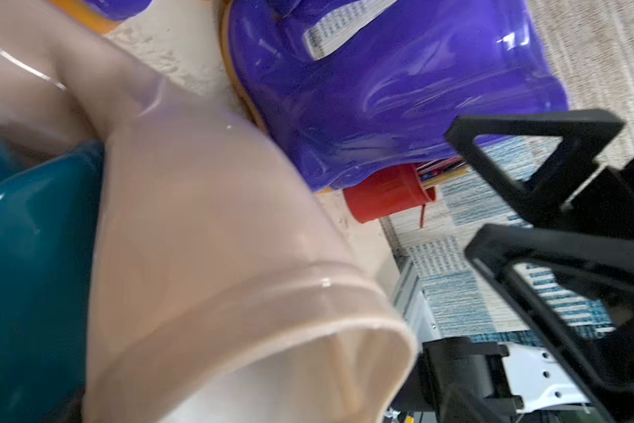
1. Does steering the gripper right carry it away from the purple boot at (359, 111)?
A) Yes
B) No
B
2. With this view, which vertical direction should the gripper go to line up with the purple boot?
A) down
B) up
B
